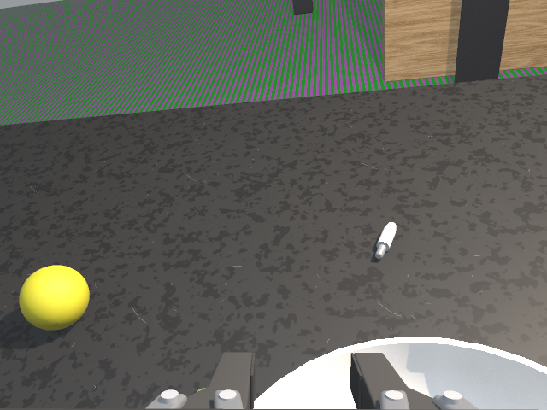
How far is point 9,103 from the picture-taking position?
2494mm

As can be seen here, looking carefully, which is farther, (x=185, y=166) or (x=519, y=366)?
(x=185, y=166)

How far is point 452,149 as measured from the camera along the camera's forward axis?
435 millimetres

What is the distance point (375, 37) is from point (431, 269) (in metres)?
2.435

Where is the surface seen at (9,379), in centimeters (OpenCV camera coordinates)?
(-16.4, 10.9, 29.8)

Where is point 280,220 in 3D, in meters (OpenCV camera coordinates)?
(0.006, 0.013, 0.387)

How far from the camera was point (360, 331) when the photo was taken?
0.290 m

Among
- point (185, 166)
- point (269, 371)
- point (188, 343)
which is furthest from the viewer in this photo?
point (185, 166)

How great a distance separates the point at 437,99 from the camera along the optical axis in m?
0.516

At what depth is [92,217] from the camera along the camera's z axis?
428 mm

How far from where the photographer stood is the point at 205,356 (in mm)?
292

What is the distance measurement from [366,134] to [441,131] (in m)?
0.071

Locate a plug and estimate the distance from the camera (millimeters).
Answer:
[385,239], 339 millimeters

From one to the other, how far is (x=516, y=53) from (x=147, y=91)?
5.459 ft

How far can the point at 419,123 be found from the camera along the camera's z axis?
480 millimetres

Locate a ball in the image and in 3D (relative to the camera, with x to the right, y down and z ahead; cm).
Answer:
[54,297], at (-13.8, 5.8, 30.1)

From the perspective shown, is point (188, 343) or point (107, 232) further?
point (107, 232)

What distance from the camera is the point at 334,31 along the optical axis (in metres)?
2.699

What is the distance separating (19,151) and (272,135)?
299 millimetres
